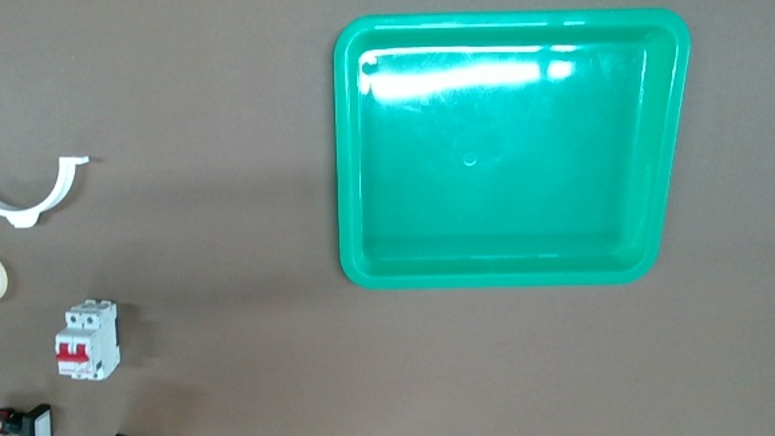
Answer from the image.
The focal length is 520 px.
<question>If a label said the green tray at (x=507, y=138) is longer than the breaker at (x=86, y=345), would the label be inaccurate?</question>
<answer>no</answer>
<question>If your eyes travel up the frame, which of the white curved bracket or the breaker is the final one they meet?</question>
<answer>the white curved bracket</answer>
